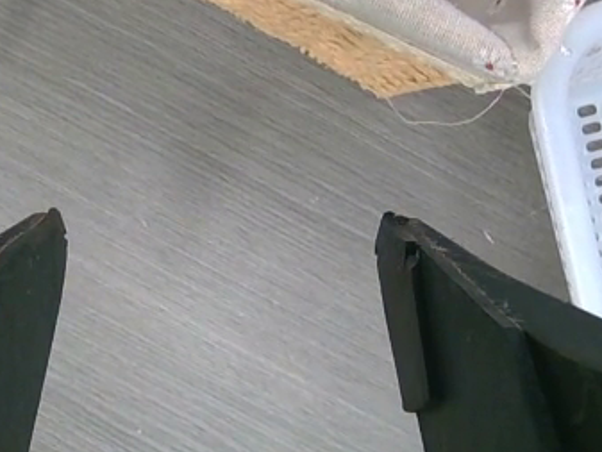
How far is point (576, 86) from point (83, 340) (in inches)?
11.55

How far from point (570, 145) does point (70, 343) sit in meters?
0.265

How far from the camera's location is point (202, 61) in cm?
36.1

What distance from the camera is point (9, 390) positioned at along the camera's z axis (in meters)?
0.112

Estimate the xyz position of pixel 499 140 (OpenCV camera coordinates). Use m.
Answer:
(0.106, -0.047, 0.384)

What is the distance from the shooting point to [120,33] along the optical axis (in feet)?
1.164

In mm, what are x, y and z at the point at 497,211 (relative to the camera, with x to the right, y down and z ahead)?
(105, -9, 389)

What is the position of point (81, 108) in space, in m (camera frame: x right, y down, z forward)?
(-0.117, -0.062, 0.358)

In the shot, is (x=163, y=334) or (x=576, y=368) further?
(x=163, y=334)

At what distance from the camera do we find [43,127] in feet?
1.174

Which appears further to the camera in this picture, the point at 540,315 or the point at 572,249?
the point at 572,249

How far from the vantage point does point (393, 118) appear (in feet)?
1.234

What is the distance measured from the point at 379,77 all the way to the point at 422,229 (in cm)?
20.3

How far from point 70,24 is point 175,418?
0.219 meters

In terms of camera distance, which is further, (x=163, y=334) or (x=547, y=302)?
(x=163, y=334)

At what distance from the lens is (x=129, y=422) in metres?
0.384

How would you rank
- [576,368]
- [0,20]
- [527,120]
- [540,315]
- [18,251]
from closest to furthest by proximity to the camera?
[576,368]
[540,315]
[18,251]
[0,20]
[527,120]

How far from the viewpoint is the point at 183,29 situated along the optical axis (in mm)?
358

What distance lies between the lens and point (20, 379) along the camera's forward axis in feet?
0.390

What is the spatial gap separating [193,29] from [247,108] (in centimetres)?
5.0

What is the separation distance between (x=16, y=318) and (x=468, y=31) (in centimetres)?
14.2

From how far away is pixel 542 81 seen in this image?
0.270 meters

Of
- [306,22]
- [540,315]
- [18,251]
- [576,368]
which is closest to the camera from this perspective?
[576,368]
